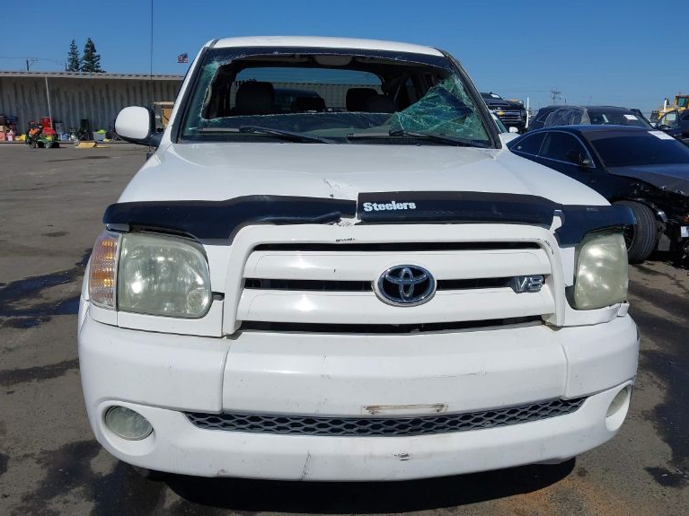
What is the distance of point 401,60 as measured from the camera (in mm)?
3646

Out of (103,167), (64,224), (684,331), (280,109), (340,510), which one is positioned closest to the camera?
(340,510)

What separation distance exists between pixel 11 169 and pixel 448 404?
1886 cm

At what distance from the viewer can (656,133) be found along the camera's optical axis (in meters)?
7.87

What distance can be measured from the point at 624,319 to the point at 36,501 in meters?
2.35

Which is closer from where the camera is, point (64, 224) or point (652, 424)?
point (652, 424)

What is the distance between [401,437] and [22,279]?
5.05 m

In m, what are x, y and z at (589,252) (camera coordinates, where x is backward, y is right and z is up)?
(-2.15, 0.87, 0.02)

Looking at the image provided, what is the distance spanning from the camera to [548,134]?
28.0 ft

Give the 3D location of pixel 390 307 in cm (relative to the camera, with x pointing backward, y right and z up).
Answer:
(-187, 14, -15)

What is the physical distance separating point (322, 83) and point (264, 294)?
8.15 ft

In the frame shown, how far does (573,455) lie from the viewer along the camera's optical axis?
6.87 ft

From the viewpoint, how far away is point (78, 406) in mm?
3185

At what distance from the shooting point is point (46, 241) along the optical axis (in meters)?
7.46

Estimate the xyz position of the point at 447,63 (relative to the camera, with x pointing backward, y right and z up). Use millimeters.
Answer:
(-3729, 633, 1195)

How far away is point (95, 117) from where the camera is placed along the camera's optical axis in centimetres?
3302

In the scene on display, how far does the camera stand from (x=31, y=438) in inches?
113

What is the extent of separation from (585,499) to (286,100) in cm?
255

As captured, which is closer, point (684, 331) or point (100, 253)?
point (100, 253)

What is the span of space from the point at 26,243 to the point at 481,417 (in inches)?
274

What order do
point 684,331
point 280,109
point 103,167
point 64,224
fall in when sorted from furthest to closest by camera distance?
point 103,167 → point 64,224 → point 684,331 → point 280,109

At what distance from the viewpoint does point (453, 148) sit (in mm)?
2998

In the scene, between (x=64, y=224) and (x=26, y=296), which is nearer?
(x=26, y=296)
